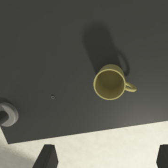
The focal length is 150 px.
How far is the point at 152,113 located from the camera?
1.538 feet

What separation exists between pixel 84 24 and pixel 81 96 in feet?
0.755

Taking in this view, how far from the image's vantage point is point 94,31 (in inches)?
17.49

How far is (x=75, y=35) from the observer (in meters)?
0.461

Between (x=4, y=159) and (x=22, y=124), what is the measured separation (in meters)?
1.305

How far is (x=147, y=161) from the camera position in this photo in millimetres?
1250

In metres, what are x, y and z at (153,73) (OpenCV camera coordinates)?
(0.217, -0.033, 0.435)

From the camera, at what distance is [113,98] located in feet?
1.284

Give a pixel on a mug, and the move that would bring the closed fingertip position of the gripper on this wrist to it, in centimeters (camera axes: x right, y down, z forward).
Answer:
(111, 82), offset (6.9, -6.7, 33.8)

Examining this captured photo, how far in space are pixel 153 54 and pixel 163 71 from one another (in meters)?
0.064

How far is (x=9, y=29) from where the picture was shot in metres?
0.505

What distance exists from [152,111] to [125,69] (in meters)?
0.168

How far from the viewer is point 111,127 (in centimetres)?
51.7

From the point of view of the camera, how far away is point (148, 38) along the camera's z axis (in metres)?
0.413

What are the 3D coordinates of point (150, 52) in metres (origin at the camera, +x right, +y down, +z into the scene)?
(0.200, -0.096, 0.422)
